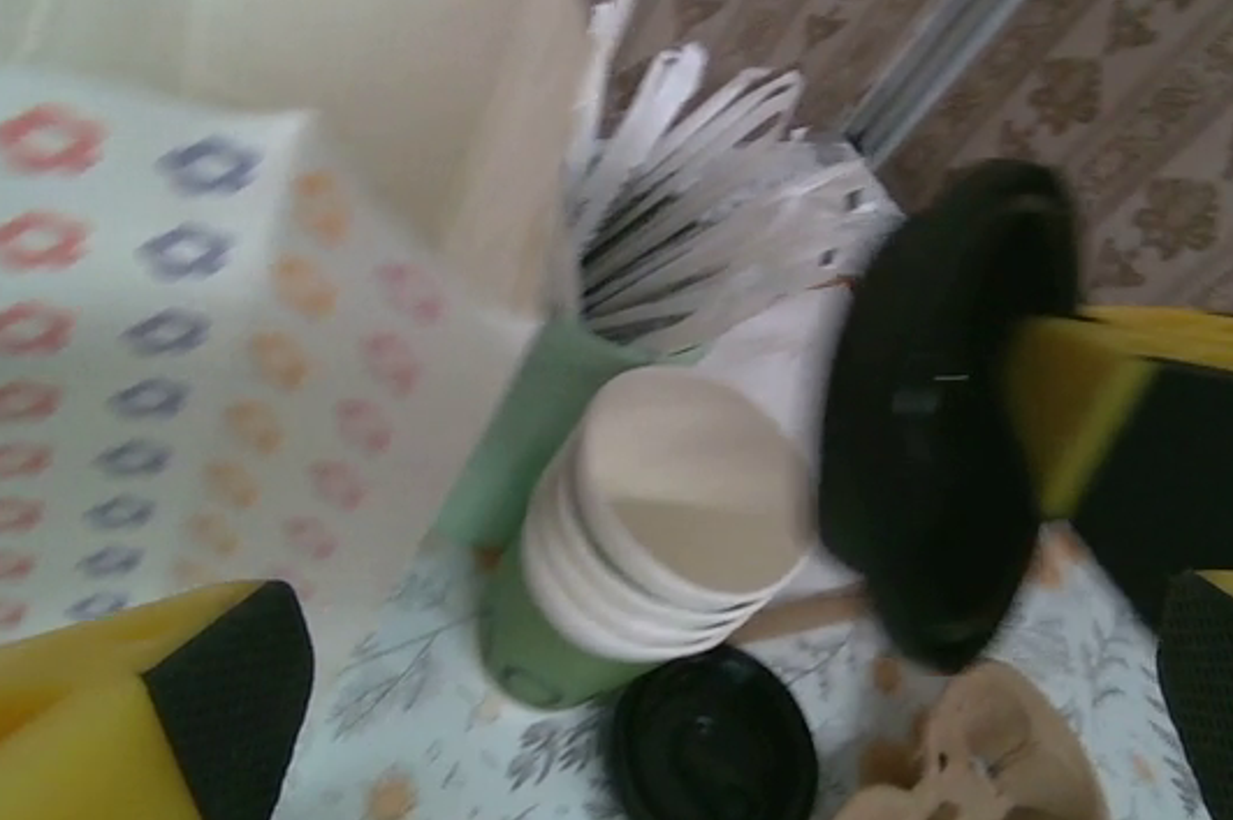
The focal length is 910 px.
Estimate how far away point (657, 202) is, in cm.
39.0
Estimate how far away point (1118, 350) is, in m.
0.16
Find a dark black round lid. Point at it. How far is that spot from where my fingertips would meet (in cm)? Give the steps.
Where the fingertips would meet: pixel (732, 618), depth ≈ 9.4 cm
Dark black round lid: pixel (710, 751), depth ≈ 38.8 cm
Forward = object depth − fingertip depth = 38.8 − 9.4 = 29.4 cm
Right of the fingertips ≈ -0.4 cm
Down from the fingertips ≈ 16.6 cm
Total distance = √(forward² + right² + down²) = √(29.4² + (-0.4)² + 16.6²) = 33.8 cm
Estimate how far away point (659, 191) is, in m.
0.38
